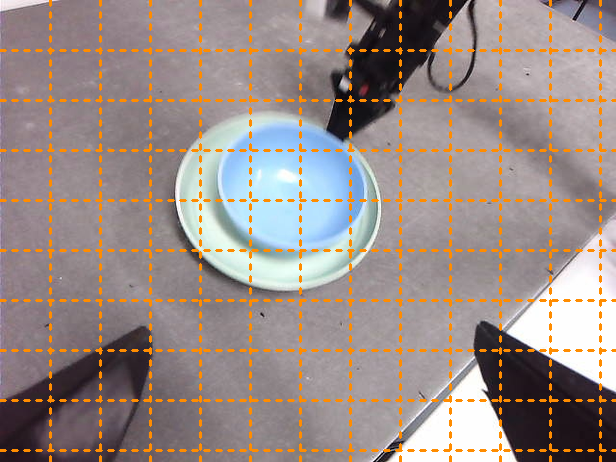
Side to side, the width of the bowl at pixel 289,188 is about 15 cm.
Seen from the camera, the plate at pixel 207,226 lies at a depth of 44 cm.
